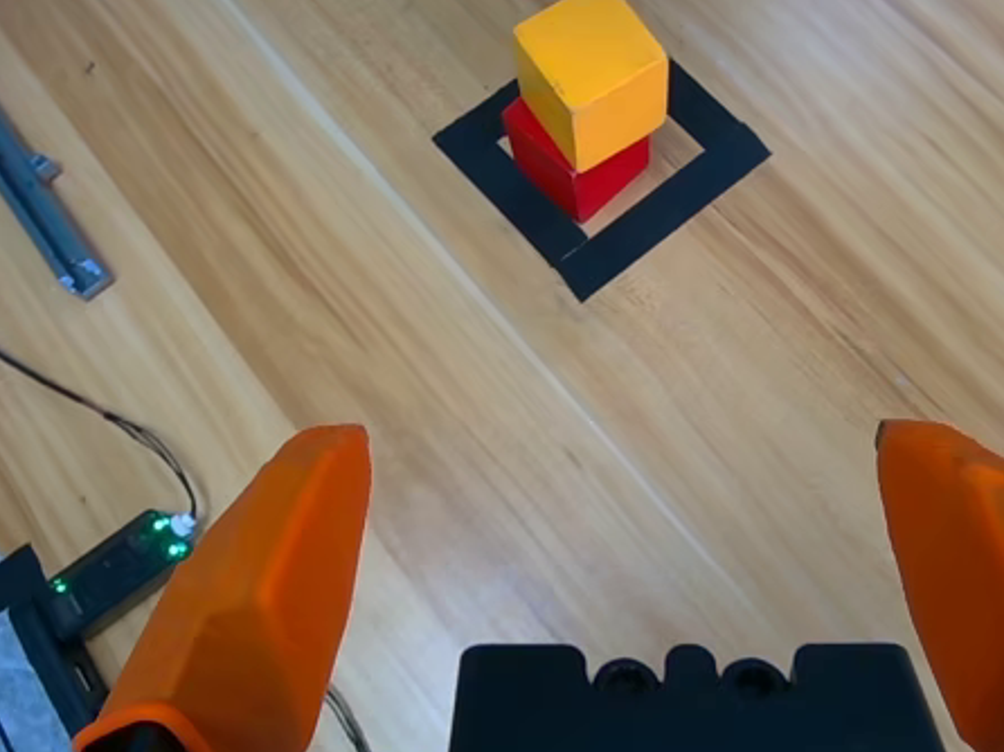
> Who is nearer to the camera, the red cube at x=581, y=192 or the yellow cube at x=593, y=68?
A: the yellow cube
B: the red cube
A
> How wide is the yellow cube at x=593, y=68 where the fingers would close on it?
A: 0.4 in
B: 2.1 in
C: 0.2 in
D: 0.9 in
B
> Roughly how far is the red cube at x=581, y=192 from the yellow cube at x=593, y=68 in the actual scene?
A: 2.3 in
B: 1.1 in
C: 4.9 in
A
